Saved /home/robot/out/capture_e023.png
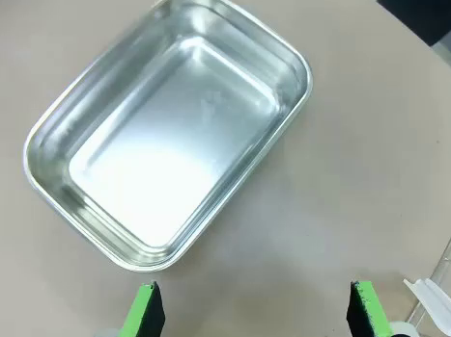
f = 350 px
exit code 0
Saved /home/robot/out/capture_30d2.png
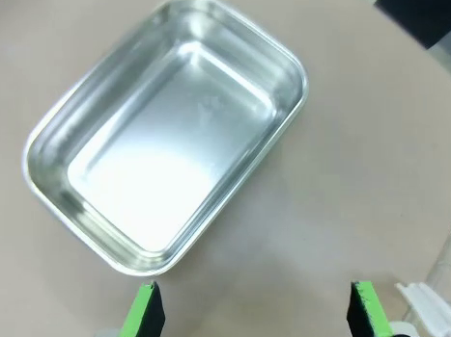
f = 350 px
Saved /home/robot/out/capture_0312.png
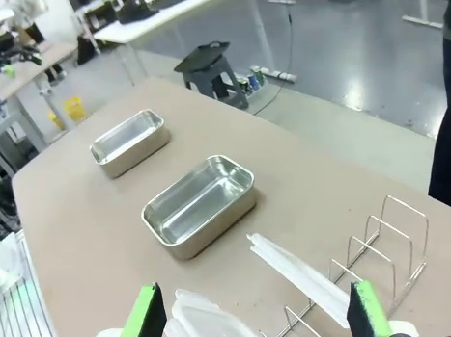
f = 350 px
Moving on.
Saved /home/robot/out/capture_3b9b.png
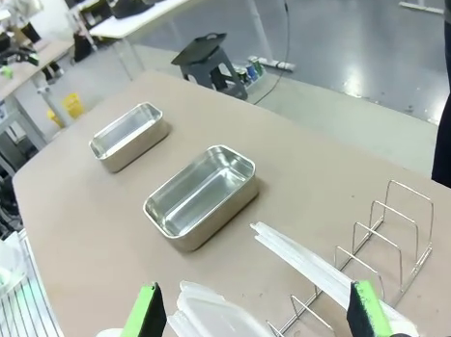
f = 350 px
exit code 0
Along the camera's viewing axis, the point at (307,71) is 251.8cm out.
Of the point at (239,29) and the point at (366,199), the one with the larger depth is the point at (239,29).
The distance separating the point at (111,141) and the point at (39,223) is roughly 27.4cm.
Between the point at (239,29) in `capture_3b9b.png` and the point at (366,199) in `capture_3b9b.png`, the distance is 342.1cm.
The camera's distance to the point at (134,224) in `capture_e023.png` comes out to 25.1cm.
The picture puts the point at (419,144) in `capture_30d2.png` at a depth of 29.3cm.
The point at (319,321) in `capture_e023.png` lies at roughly 24.8cm from the camera.
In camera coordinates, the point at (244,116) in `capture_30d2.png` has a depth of 28.1cm.
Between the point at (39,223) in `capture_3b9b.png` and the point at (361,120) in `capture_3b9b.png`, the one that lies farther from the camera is the point at (361,120) in `capture_3b9b.png`.
